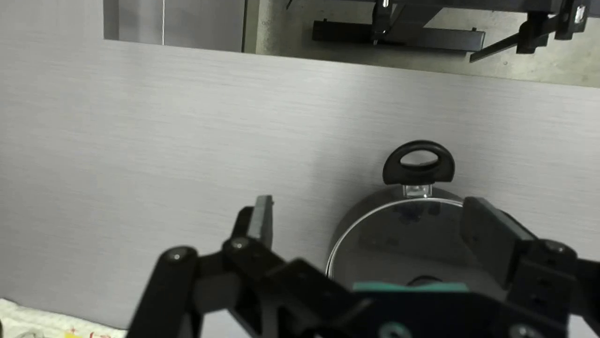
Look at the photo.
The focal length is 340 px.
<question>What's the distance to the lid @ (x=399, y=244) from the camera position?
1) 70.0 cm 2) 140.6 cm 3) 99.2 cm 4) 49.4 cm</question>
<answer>4) 49.4 cm</answer>
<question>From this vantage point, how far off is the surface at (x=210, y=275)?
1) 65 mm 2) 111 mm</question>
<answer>2) 111 mm</answer>
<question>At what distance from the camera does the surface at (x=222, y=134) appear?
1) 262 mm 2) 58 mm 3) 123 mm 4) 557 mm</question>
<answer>4) 557 mm</answer>
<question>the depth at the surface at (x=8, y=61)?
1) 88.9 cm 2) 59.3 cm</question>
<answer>2) 59.3 cm</answer>
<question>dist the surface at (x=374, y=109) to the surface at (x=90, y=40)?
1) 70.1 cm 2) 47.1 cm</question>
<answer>2) 47.1 cm</answer>
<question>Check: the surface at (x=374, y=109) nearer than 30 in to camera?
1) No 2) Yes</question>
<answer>2) Yes</answer>
